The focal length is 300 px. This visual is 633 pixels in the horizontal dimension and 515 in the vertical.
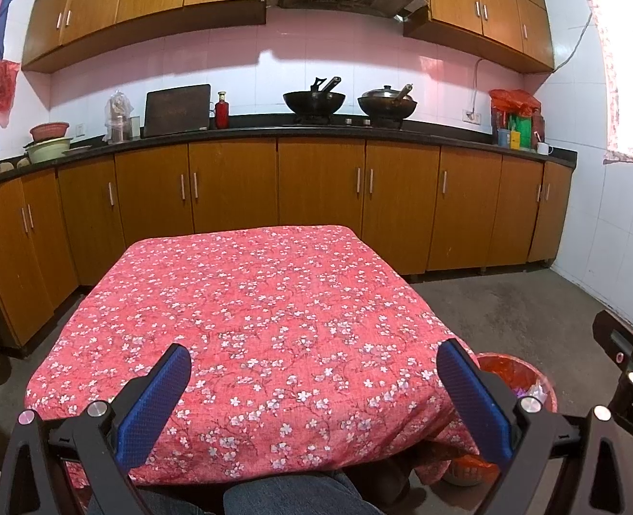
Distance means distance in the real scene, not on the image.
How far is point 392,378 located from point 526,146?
85.72 inches

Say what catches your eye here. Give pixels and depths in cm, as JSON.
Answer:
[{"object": "table", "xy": [249, 312], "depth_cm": 39.7}]

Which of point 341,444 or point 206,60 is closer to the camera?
point 341,444

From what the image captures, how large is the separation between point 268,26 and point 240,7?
1.042ft

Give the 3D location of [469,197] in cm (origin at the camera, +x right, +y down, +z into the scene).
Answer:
(80.1, -31.3, 138.6)

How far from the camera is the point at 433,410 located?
27.0cm

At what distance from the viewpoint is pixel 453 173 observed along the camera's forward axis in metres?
1.326

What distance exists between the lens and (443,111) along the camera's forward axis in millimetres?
1736

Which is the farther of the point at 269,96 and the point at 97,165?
the point at 269,96

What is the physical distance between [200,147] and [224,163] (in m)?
0.131

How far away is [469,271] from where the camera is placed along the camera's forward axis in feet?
5.472

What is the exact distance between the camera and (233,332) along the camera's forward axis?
354 millimetres

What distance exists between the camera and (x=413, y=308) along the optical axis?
409 millimetres

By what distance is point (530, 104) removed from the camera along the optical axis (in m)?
1.526

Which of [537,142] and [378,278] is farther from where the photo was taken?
[537,142]

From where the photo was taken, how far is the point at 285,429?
237 millimetres

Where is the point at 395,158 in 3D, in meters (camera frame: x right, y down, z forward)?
(0.359, -0.451, 1.265)

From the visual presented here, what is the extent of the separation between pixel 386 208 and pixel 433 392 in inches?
45.53
